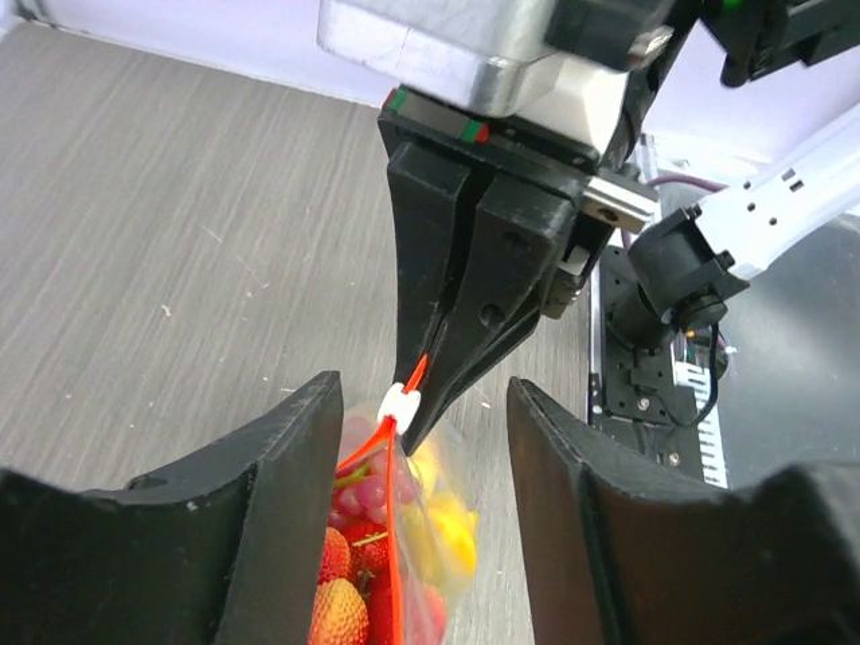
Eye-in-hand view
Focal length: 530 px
fingertip distance (the food at pixel 339,624) ... 0.137 meters.
